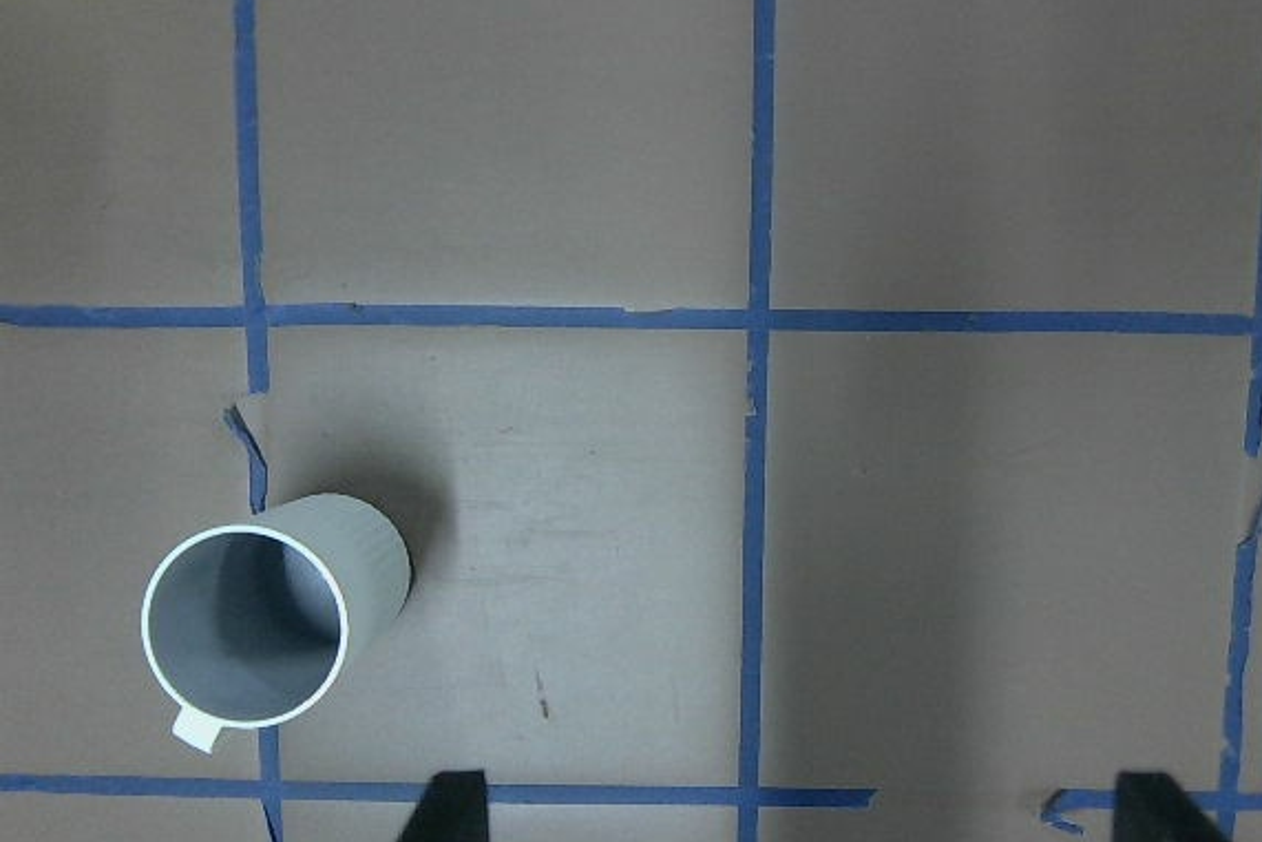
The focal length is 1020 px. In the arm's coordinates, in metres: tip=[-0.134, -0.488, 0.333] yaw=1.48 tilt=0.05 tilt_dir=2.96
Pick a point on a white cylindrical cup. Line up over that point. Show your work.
White cylindrical cup: at (257, 611)
Going straight down, the gripper lands at: (742, 503)
Error right in the picture: about -0.229 m
Error up in the picture: about -0.043 m
Picture right, in the arm's axes = (cos(yaw), sin(yaw)) = (cos(1.48), sin(1.48)) = (0.091, 0.996)
Picture up, in the arm's axes = (-sin(yaw), cos(yaw)) = (-0.996, 0.091)
Move = error right * picture right + error up * picture up = -0.229 * (0.091, 0.996) + (-0.043) * (-0.996, 0.091) = (0.022, -0.232) m
New position = tip + move = (-0.134, -0.488) + (0.022, -0.232) = (-0.112, -0.720) m
Distance to move = sqrt(0.022^2 + (-0.232)^2) = 0.233 m
Lined up before moving (within 0.02 m)? 0.233 >= 0.02, so no
